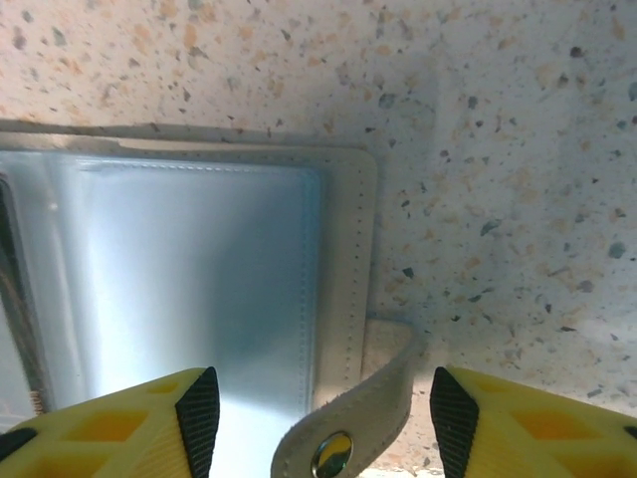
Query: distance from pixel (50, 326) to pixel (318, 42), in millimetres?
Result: ~105 mm.
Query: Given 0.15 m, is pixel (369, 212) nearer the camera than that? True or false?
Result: True.
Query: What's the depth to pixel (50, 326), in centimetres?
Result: ~11.0 cm.
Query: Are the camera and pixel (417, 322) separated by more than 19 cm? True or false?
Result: False.
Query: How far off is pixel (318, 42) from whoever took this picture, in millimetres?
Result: ~81 mm.
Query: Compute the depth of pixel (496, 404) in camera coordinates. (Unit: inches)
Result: ~2.8 in.
